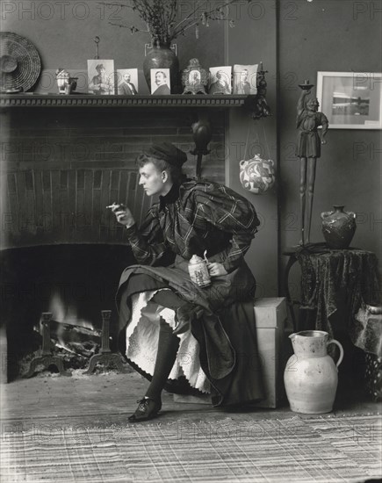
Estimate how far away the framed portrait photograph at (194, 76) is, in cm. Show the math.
Edge pixels: (194, 58), (194, 94)
Real span ≈ 20.6 cm
Span in the image = 94 - 58 = 36 px
Focal length ≈ 780 px
Depth = focal length · real span / span in the image = 780 · 20.6 / 36 = 446.3 cm
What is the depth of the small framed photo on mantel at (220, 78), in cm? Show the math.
Edge pixels: (220, 66), (220, 94)
Real span ≈ 16.0 cm
Span in the image = 94 - 66 = 28 px
Depth = focal length · real span / span in the image = 780 · 16.0 / 28 = 445.7 cm
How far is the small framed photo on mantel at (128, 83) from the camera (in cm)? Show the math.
Edge pixels: (127, 68), (127, 95)
Real span ≈ 15.2 cm
Span in the image = 95 - 68 = 27 px
Depth = focal length · real span / span in the image = 780 · 15.2 / 27 = 439.1 cm
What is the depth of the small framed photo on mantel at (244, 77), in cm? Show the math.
Edge pixels: (245, 64), (245, 95)
Real span ≈ 17.4 cm
Span in the image = 95 - 64 = 31 px
Depth = focal length · real span / span in the image = 780 · 17.4 / 31 = 437.8 cm
